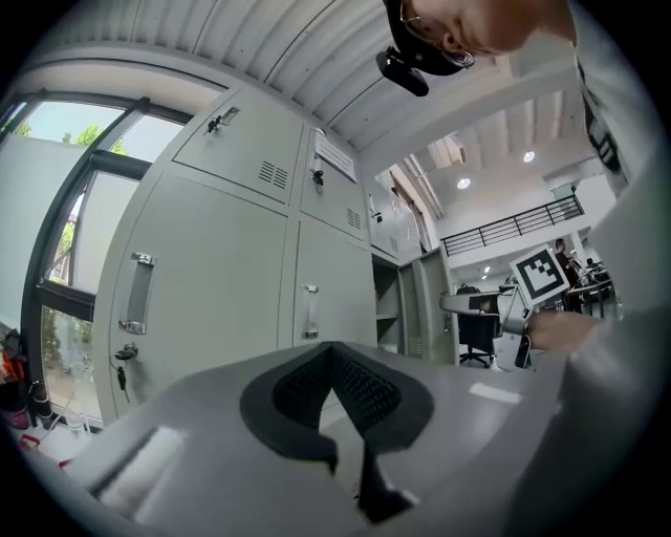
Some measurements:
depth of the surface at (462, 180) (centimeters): 462.2
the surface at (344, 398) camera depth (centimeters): 8.5
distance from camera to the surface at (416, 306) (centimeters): 58.9
